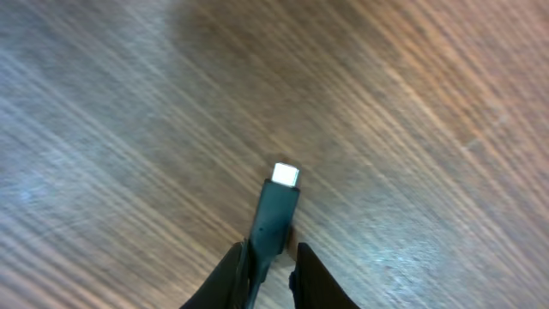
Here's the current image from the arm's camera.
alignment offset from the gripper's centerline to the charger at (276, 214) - Right: 2mm, up: 13mm
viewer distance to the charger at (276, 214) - 95mm
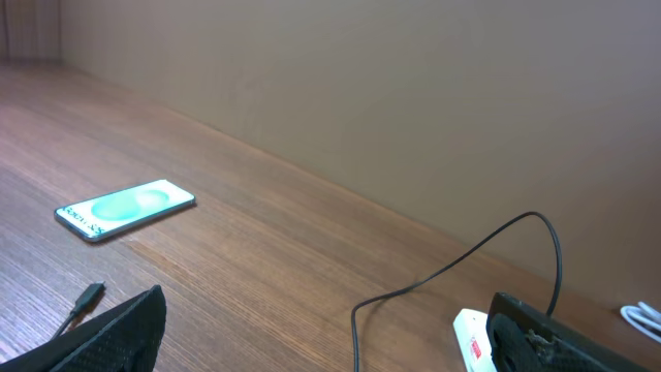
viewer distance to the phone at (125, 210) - 394mm
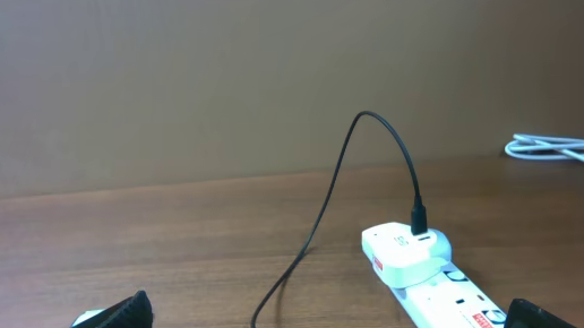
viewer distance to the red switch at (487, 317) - 288mm
